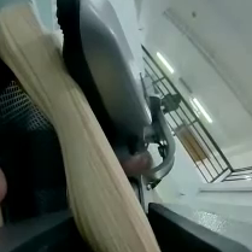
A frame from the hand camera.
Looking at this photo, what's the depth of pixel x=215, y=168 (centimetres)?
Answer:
401.9 cm
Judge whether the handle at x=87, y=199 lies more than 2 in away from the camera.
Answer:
Yes
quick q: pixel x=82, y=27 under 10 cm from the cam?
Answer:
Yes
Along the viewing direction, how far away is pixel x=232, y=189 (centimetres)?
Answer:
268.3 cm
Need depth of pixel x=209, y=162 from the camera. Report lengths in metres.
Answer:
4.090 m
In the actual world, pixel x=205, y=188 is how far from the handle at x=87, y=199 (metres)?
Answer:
3.993 m
